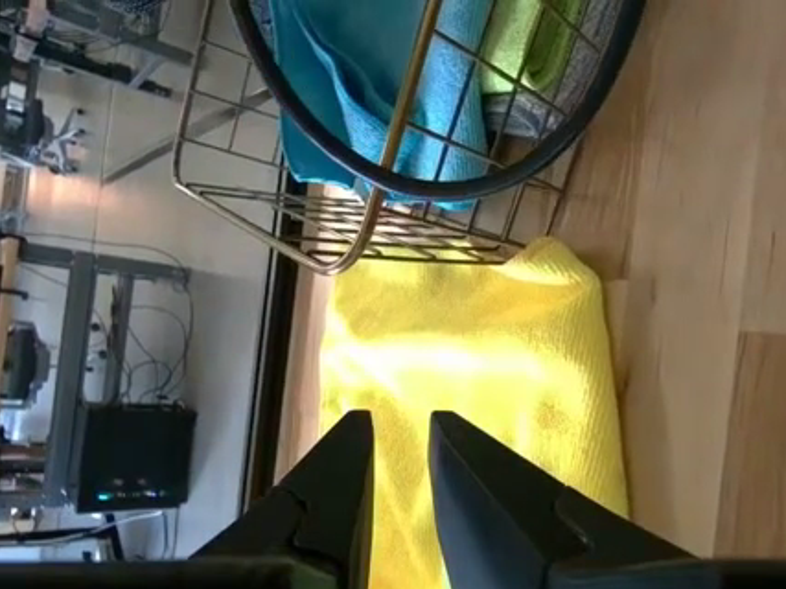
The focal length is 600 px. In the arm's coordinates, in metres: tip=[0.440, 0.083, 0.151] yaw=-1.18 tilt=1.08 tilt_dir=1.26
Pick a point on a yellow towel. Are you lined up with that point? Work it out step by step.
Yellow towel: pixel (497, 369)
Going straight down, the gripper lands at: (773, 462)
Gap right in the image: about -0.105 m
Gap up in the image: about 0.049 m
Image right, in the arm's axes = (cos(yaw), sin(yaw)) = (cos(-1.18), sin(-1.18)) = (0.381, -0.925)
Image up, in the arm's axes = (-sin(yaw), cos(yaw)) = (0.925, 0.381)
Move = gap right * image right + gap up * image up = -0.105 * (0.381, -0.925) + 0.049 * (0.925, 0.381) = (0.005, 0.116) m
Target = tip + move = (0.440, 0.083) + (0.005, 0.116) = (0.445, 0.199) m
Length of the move = sqrt(0.005^2 + 0.116^2) = 0.116 m
Lined up (within 0.02 m)? 0.116 >= 0.02, so no
